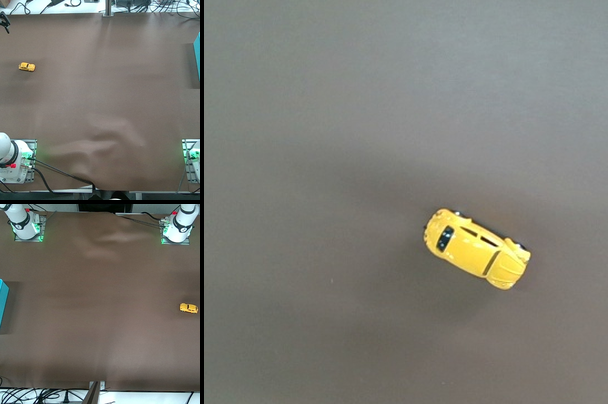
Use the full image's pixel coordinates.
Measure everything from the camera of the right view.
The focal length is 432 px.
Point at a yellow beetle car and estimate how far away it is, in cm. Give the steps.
Pixel: (476, 248)
Endpoints: (426, 224), (523, 273)
Apparent size = sqrt((523 - 426)**2 + (273 - 224)**2) = 109 px
Actual size ~ 10.6 cm
Distance from the camera = focal length * actual size / apparent size = 432 * 10.6 / 109 = 42.0 cm
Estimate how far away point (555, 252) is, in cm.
43.6
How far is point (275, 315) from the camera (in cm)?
47.6
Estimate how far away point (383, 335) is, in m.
0.477
